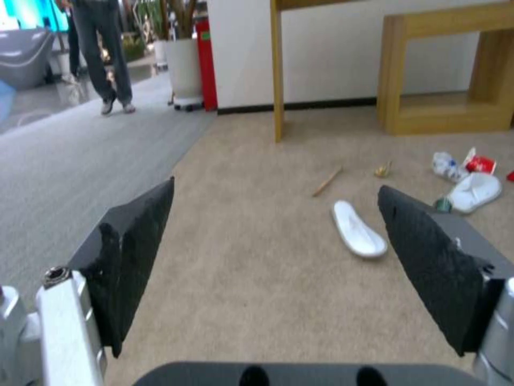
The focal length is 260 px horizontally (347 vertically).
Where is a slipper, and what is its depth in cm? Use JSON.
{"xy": [358, 235], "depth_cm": 79.8}
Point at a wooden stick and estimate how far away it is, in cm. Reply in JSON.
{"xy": [327, 180], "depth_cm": 111.4}
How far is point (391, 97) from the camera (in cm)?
149.5
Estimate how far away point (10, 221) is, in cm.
115.7
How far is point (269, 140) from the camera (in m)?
1.603
